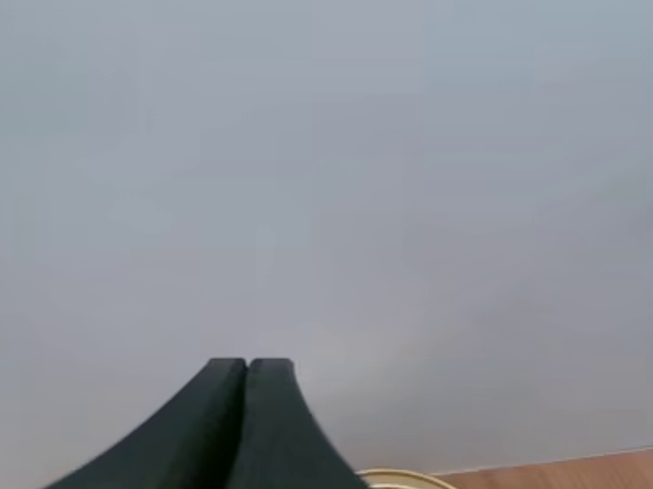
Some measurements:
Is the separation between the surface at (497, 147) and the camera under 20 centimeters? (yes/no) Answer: No.
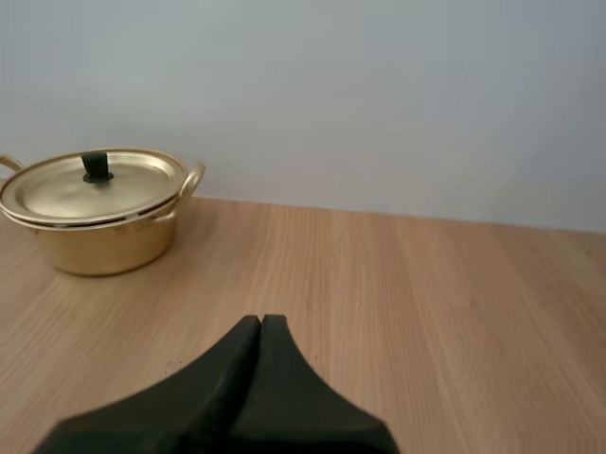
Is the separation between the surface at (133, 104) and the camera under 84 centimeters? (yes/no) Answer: Yes.
